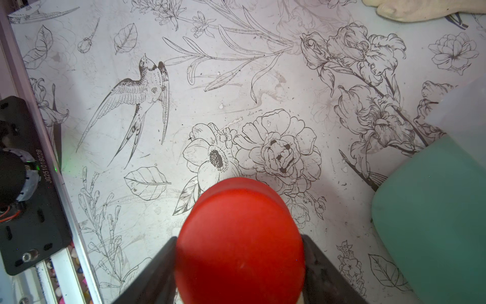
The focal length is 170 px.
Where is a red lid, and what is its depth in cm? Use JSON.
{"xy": [240, 247], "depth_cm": 7.9}
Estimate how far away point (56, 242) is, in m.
0.200
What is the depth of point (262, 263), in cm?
7.7
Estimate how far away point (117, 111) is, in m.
0.232
